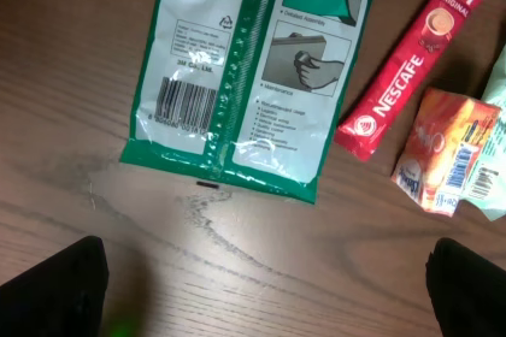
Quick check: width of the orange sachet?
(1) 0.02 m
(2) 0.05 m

(2)

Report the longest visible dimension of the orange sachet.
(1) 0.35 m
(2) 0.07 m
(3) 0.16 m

(2)

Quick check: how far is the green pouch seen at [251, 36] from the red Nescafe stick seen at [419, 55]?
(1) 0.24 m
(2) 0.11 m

(2)

